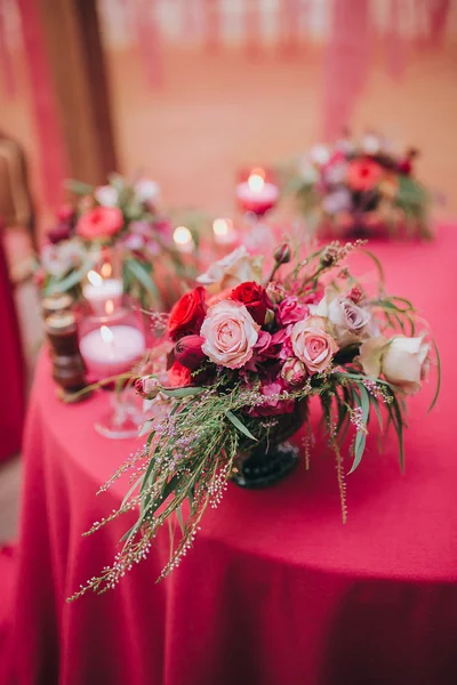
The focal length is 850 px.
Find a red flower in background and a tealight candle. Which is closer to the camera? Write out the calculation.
Red flower in background: pixel (187, 314), depth ≈ 68.2 cm
Tealight candle: pixel (111, 349), depth ≈ 86.1 cm
Depths: 68.2 < 86.1
Closer to the camera: red flower in background
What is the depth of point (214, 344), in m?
0.66
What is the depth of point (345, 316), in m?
0.69
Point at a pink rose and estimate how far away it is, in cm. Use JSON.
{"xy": [229, 335], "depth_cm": 65.4}
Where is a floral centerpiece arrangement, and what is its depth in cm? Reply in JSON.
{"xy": [264, 388], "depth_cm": 68.1}
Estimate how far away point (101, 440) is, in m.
0.83
